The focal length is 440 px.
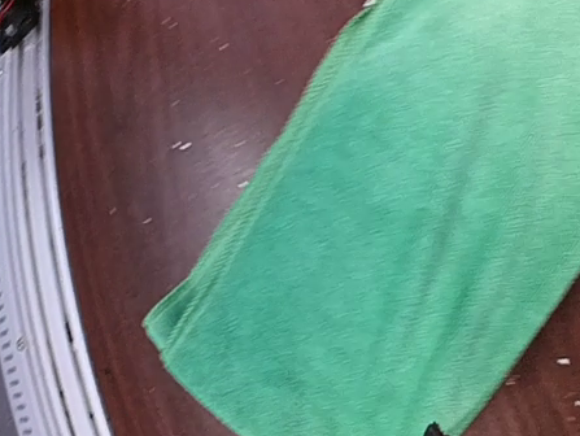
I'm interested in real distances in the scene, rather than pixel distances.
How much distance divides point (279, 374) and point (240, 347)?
2.3 centimetres

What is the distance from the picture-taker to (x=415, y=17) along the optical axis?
0.189 metres

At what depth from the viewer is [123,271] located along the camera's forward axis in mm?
267

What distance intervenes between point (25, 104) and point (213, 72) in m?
0.220

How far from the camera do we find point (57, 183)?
0.310 metres

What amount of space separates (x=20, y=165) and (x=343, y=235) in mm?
303

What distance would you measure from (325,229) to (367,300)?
0.122 ft

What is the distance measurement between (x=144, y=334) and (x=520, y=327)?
209 mm

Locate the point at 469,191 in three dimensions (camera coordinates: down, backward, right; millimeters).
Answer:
(-11, -173, 74)

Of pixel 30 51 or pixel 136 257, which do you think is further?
pixel 30 51

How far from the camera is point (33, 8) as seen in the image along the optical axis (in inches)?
14.28

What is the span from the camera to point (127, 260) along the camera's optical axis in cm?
26.6

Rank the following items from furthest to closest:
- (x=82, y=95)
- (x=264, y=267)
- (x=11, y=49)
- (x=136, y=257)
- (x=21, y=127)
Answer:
1. (x=11, y=49)
2. (x=21, y=127)
3. (x=82, y=95)
4. (x=136, y=257)
5. (x=264, y=267)

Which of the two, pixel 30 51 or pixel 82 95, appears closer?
pixel 82 95

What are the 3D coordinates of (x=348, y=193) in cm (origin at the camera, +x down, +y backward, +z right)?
(-1.1, -19.5, 2.6)

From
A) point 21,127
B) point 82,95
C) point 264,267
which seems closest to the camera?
point 264,267

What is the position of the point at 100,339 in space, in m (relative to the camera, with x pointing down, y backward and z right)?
(0.081, -0.270, -0.128)

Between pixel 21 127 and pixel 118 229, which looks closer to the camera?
pixel 118 229

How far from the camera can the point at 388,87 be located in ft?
0.627

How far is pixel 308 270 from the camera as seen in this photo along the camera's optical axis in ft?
0.649

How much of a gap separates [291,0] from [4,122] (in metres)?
0.303

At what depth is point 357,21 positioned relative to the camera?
0.689 feet

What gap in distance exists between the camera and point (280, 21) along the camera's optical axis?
242mm
